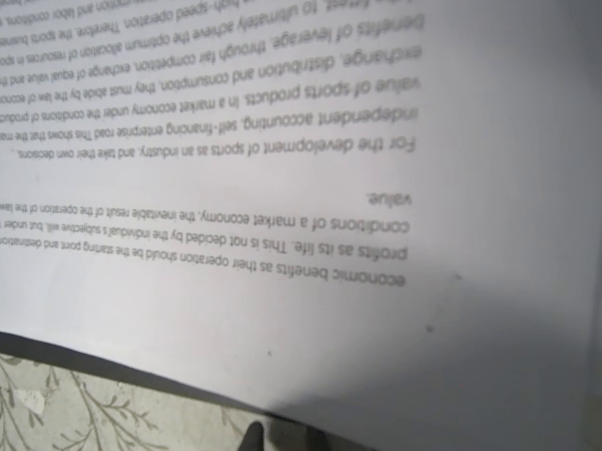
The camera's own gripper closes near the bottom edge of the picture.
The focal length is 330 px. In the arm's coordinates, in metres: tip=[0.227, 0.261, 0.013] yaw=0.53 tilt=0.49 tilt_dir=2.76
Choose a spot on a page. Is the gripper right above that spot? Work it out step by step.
Page: at (257, 181)
Spot straight below the gripper: (285, 433)
Gap right in the image ≈ -0.004 m
Gap up in the image ≈ 0.068 m
Image right, in the arm's axes = (cos(yaw), sin(yaw)) = (cos(0.53), sin(0.53)) = (0.863, 0.506)
Image up, in the arm's axes = (-sin(yaw), cos(yaw)) = (-0.506, 0.863)
Move = gap right · image right + gap up · image up = -0.004 · (0.863, 0.506) + 0.068 · (-0.506, 0.863) = (-0.038, 0.057) m
Target = tip + move = (0.227, 0.261) + (-0.038, 0.057) = (0.189, 0.318) m
Length of the move = √((-0.038)² + 0.057²) = 0.069 m
Lined up (within 0.02 m)? 0.069 ≥ 0.02, so no
